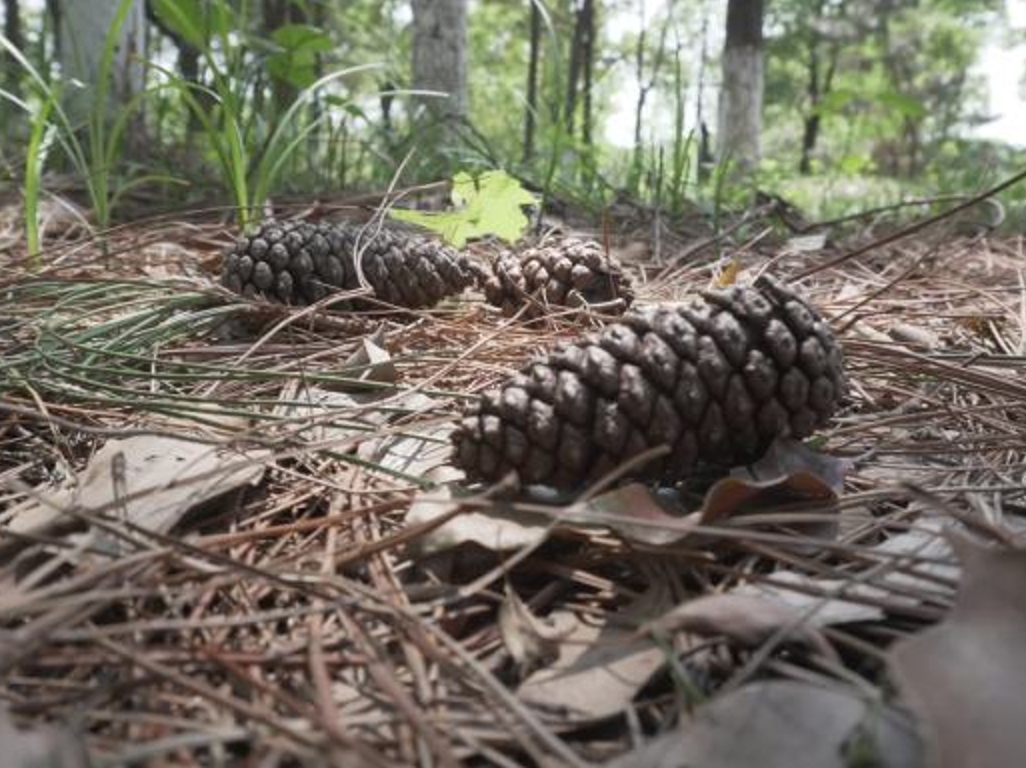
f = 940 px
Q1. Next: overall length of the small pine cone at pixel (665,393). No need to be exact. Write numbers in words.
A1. eight centimetres

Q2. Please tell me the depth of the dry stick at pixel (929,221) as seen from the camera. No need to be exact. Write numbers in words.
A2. twenty-four centimetres

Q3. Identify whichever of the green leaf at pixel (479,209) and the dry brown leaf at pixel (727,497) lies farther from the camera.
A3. the green leaf

